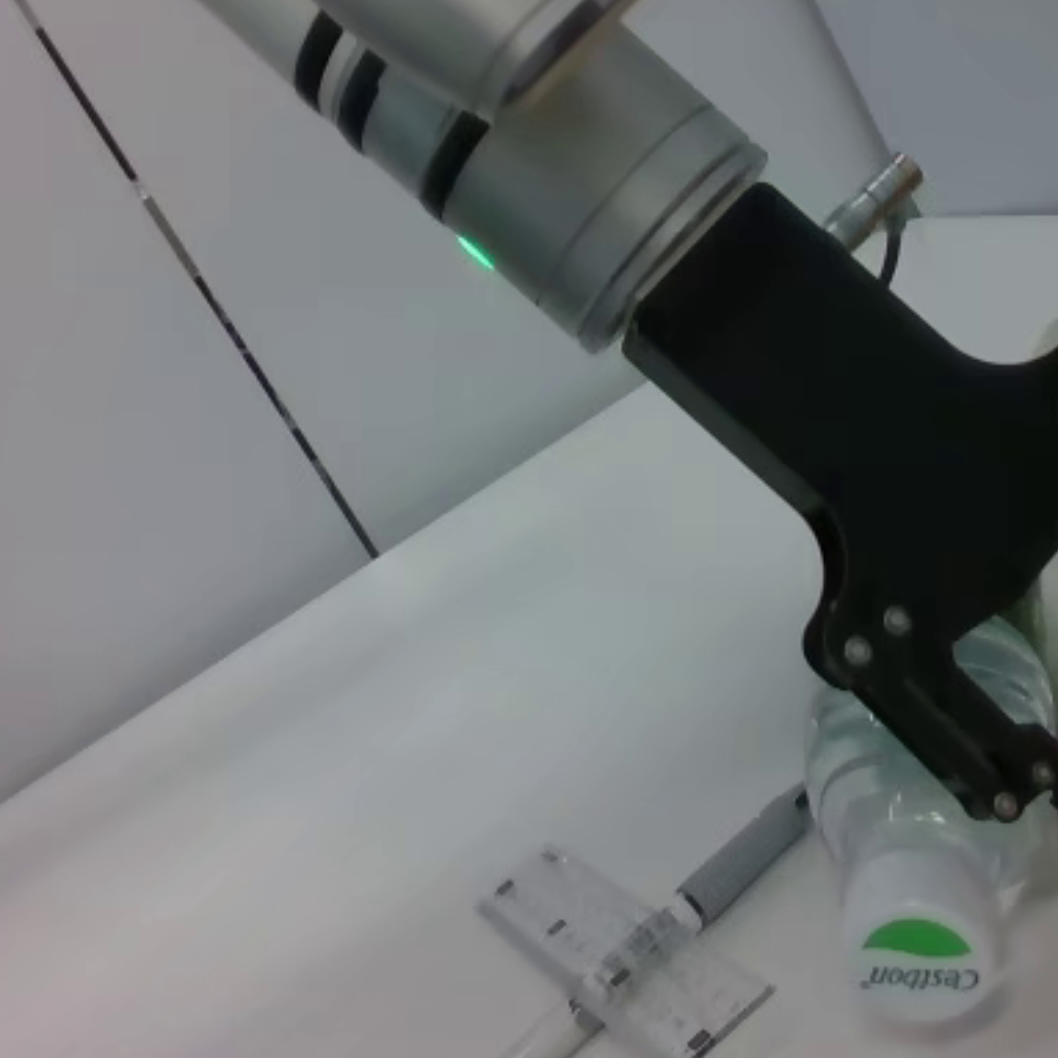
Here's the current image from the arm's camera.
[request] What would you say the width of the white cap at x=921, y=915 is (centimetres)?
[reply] About 3.1 centimetres across.
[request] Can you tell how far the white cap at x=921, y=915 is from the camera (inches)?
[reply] About 13.2 inches from the camera.
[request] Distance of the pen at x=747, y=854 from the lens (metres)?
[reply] Its depth is about 0.441 metres.
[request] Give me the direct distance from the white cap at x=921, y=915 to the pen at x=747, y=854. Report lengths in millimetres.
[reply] Around 112 millimetres.
